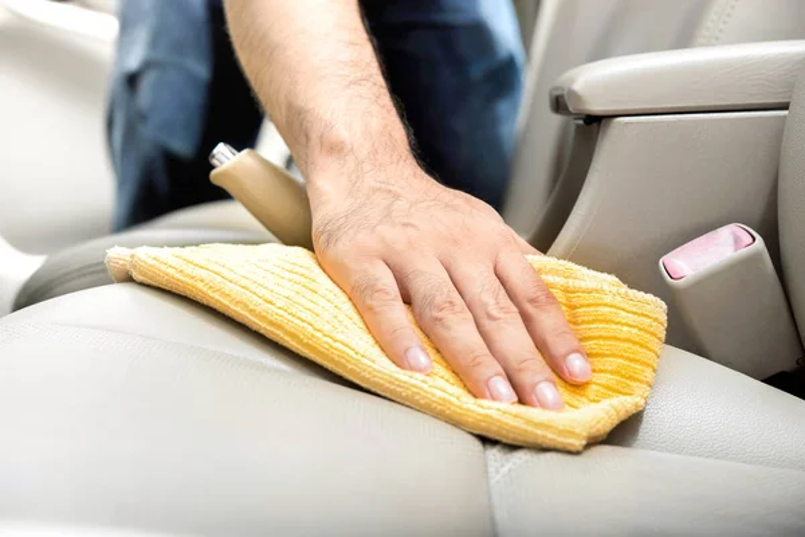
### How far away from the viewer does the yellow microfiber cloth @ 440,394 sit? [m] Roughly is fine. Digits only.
0.68

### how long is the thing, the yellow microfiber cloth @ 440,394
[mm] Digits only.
340

